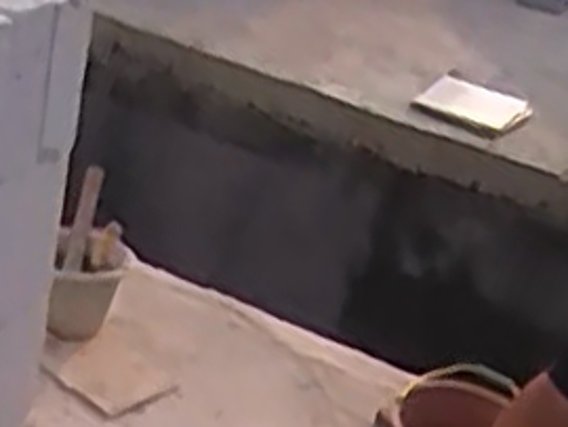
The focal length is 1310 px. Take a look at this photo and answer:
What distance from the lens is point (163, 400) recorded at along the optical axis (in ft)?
8.174

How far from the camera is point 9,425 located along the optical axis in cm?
167.6

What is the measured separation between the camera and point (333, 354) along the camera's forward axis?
274.6cm

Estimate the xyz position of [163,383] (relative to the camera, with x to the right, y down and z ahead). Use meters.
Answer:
(-0.235, 0.331, 2.524)

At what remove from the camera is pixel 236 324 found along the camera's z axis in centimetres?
276.5

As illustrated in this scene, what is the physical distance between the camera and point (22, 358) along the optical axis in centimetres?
164.4

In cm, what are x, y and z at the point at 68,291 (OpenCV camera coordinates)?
(-43.3, 15.6, 260.3)

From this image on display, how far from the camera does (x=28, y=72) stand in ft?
4.593

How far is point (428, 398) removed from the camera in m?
2.339

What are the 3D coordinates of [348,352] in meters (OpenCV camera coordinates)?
(0.135, 0.293, 2.766)

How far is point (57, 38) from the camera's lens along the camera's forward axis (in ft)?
4.641

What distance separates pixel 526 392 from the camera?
1941mm
